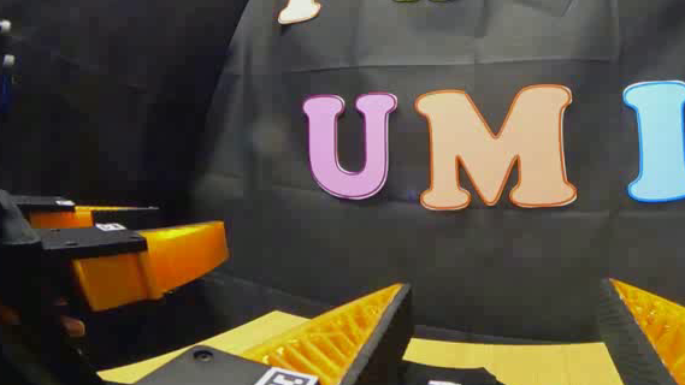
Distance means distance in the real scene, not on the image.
- how far apart the spot at <653, 282> and the spot at <491, 152>
- The distance from the spot at <653, 282> to the spot at <491, 152> is 0.515 m.
- Which one is farther, camera-wise: the spot at <235, 289> or the spot at <653, 282>?
- Given the spot at <235, 289> and the spot at <653, 282>, the farther one from the lens is the spot at <235, 289>.
- Is the spot at <165, 148> or the spot at <213, 201> the nearer one?
- Of the spot at <213, 201> and the spot at <165, 148>, the one nearer the lens is the spot at <165, 148>.
- Find the distance between the spot at <532, 203> and the camera.
- The camera sees the spot at <532, 203> at a depth of 0.812 m.
- Depth to the spot at <538, 53>, please.
- Seen from the camera, the spot at <538, 53> lies at a depth of 0.797 m.
- How far is the spot at <491, 152> from where the picture was taken?
- The spot at <491, 152> lies at roughly 0.860 m from the camera.
